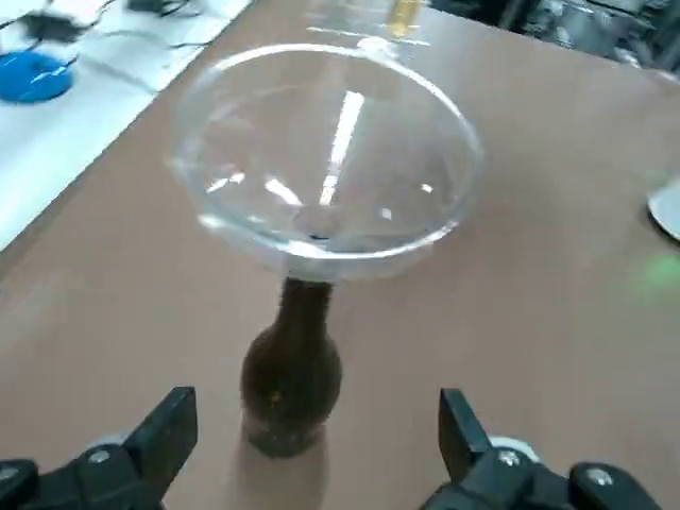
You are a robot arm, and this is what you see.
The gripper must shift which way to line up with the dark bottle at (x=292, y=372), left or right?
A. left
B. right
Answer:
A.
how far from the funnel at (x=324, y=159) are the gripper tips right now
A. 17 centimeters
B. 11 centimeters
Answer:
B.
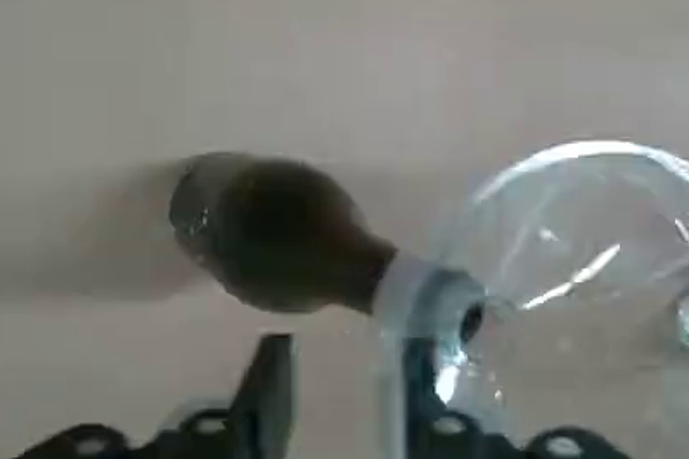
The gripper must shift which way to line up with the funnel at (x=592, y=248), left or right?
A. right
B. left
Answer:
A.
